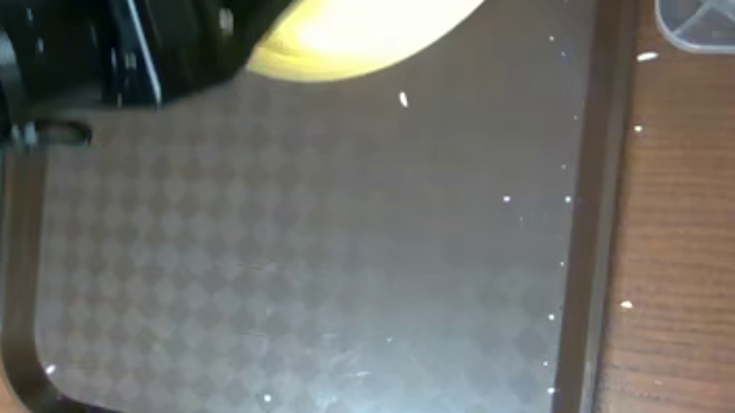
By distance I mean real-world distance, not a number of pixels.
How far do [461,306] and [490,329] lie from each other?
15 millimetres

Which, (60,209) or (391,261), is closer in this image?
(391,261)

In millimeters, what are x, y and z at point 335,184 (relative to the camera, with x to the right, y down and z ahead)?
(-15, -10, 308)

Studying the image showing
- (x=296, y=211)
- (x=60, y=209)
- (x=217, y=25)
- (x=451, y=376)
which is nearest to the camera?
(x=217, y=25)

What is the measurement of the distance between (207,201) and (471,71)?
0.140 meters

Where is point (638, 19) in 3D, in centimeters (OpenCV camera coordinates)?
(10.7, -7.3, 27.4)

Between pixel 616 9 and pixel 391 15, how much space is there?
91 mm

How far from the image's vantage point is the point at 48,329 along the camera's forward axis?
13.93 inches

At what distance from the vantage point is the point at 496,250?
0.941ft

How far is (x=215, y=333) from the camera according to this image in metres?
0.324

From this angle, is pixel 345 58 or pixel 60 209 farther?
pixel 60 209

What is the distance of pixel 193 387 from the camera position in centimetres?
32.7

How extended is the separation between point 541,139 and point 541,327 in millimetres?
78

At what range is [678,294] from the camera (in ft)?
0.878

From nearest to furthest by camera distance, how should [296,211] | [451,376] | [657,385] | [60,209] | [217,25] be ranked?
[217,25], [657,385], [451,376], [296,211], [60,209]

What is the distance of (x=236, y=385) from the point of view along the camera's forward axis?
320mm

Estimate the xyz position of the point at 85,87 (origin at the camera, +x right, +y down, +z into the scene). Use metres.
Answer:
(-0.095, -0.040, 0.223)

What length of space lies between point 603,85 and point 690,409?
132mm

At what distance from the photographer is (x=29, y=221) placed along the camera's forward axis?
1.173 ft

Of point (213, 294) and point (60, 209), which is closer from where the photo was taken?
point (213, 294)

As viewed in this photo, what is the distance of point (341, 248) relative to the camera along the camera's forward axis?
1.005ft

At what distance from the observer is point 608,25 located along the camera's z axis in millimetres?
277

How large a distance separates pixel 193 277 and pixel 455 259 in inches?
5.14
